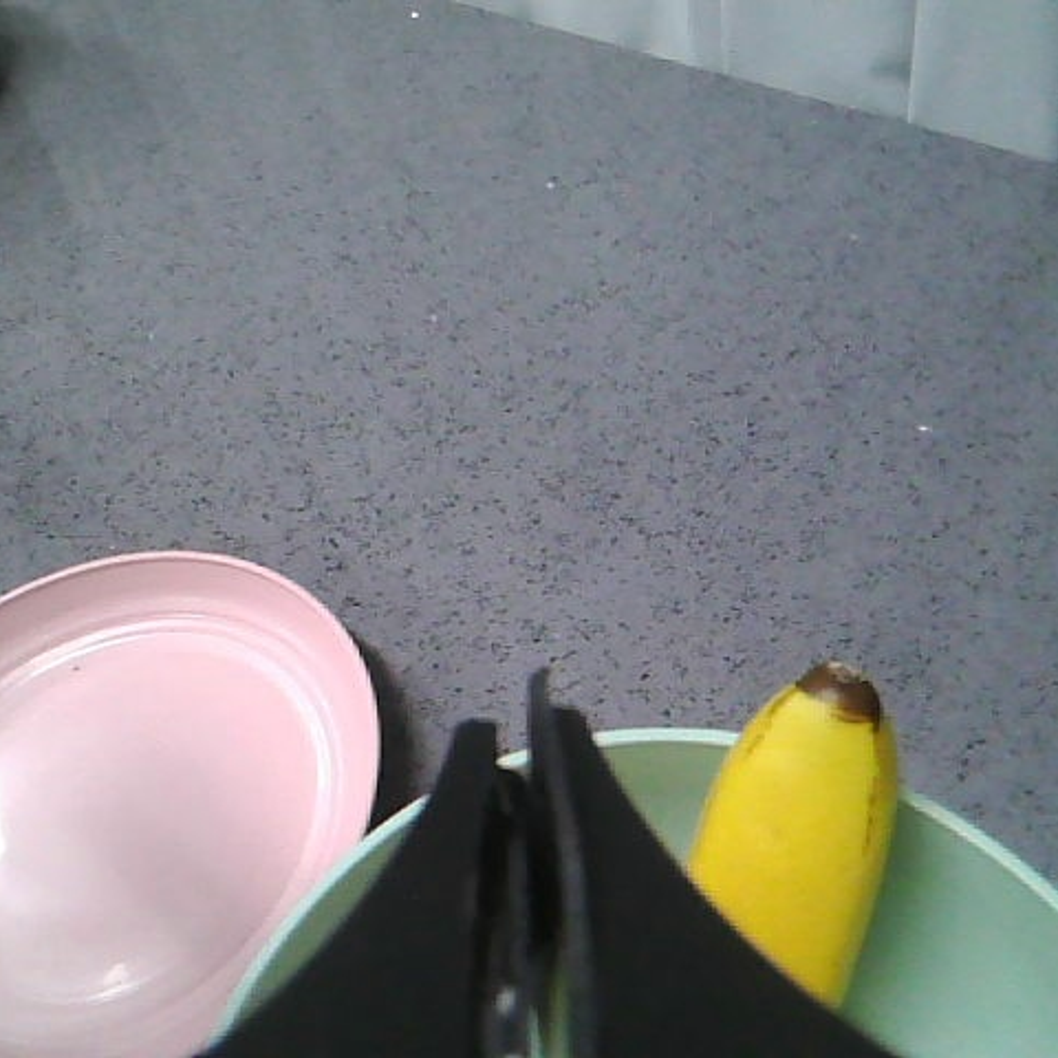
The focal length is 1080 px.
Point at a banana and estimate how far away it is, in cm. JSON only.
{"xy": [785, 858], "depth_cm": 22.3}
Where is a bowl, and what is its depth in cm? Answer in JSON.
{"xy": [981, 964], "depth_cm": 24.4}
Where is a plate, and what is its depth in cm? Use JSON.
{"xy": [120, 765], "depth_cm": 38.2}
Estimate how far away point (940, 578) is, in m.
0.395
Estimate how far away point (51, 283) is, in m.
0.604
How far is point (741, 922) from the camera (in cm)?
22.8
